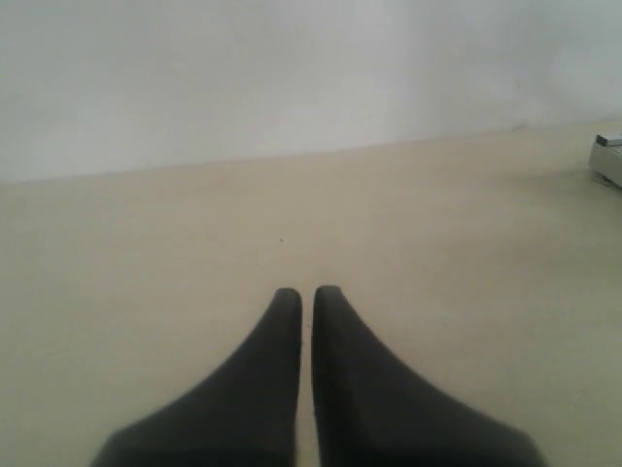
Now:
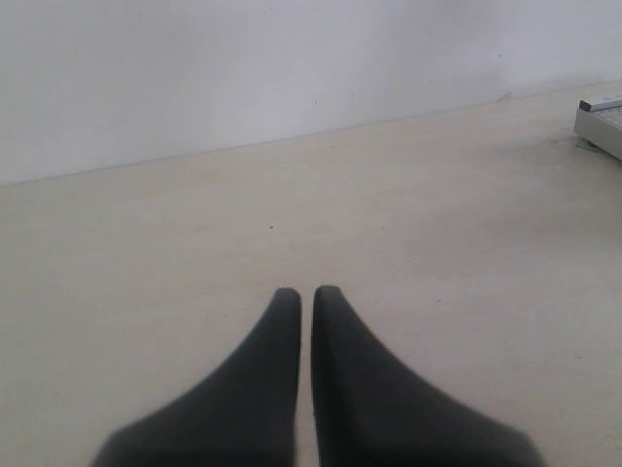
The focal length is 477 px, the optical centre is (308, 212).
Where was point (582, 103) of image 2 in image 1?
[599, 138]
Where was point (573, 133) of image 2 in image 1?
[589, 167]
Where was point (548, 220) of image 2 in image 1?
[559, 251]
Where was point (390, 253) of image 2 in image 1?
[398, 272]
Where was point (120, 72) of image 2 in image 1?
[144, 75]
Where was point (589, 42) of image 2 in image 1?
[608, 78]
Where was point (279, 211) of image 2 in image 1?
[290, 222]
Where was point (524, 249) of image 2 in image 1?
[533, 278]
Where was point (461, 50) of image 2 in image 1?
[480, 77]
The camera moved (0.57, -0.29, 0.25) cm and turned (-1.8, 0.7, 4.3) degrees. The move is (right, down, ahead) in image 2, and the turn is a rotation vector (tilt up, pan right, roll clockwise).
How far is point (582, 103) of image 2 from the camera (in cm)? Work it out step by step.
Match in image 1: (599, 138)
Lens distortion: small
Without the rotation = (599, 138) rotated by (1.8, -0.7, -4.3) degrees = (586, 102)
Parallax in x = 586 − 582 = 4 px, too small to triangulate
Depth by eye ≈ 55.8 cm
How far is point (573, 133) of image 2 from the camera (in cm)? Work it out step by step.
Match in image 1: (589, 167)
Lens distortion: small
Without the rotation = (589, 167) rotated by (1.8, -0.7, -4.3) degrees = (578, 132)
Parallax in x = 578 − 573 = 5 px, too small to triangulate
Depth by eye ≈ 59.0 cm
